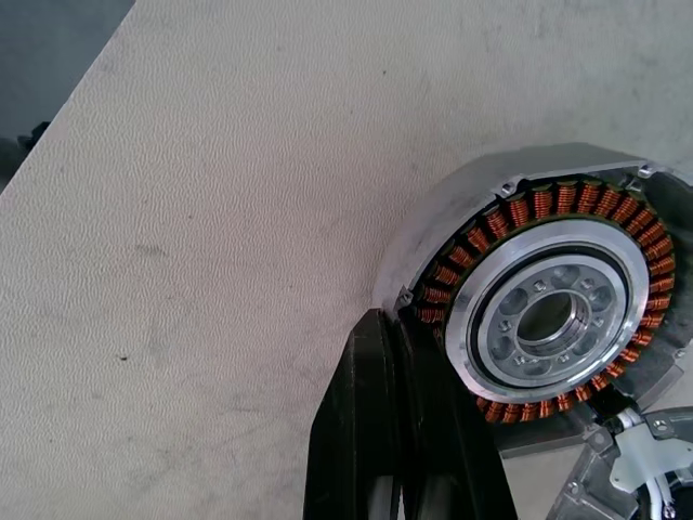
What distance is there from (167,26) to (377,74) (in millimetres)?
59

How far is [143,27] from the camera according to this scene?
0.112 metres

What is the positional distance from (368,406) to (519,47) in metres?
0.127

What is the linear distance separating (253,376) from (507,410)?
0.257 feet

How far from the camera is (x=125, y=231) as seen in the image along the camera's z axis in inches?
4.80

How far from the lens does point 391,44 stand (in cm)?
12.8

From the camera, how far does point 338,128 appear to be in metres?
0.129

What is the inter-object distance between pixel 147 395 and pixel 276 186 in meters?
0.077

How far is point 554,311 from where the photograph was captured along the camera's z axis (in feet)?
0.353

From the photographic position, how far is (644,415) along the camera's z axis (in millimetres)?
110

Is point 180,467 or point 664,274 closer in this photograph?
point 664,274

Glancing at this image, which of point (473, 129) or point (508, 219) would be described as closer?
point (508, 219)

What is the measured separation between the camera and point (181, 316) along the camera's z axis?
5.17 inches

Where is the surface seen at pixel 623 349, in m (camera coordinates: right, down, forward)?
(0.075, 0.024, 0.112)

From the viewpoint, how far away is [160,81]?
116 millimetres

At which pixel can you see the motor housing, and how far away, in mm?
(543,314), 108 mm

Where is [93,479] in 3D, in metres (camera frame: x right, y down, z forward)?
(-0.078, 0.071, 0.136)
